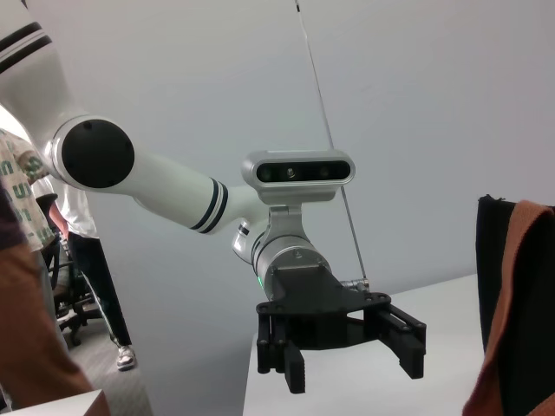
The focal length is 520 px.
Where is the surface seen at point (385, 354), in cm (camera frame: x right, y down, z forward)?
(12.0, 17.2, 62.3)

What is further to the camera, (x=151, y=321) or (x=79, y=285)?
(x=79, y=285)

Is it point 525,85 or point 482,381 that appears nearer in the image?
point 482,381

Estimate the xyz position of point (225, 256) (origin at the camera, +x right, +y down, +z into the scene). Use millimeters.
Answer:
(-96, 78, 858)

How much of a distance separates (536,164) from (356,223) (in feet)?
0.957

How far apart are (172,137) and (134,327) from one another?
320mm

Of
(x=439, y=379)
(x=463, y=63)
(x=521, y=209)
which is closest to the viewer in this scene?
(x=521, y=209)

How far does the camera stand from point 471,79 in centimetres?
81.5

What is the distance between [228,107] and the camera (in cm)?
82.8

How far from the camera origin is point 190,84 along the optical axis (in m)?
0.824

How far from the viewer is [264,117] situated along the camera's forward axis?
82.9cm

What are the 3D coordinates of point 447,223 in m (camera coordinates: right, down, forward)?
(0.262, 0.022, 0.841)

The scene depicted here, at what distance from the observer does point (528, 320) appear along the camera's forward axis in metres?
0.270

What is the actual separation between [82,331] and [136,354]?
3311 millimetres

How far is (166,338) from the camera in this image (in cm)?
87.6

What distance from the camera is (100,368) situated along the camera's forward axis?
293.3cm

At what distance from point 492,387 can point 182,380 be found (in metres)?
0.682

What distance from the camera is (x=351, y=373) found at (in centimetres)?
59.6

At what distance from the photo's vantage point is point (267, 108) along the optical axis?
0.827m

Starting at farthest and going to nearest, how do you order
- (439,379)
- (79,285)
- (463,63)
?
(79,285), (463,63), (439,379)

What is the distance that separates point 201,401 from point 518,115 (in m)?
0.688

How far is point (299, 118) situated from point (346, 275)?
265mm

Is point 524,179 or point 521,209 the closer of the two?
point 521,209
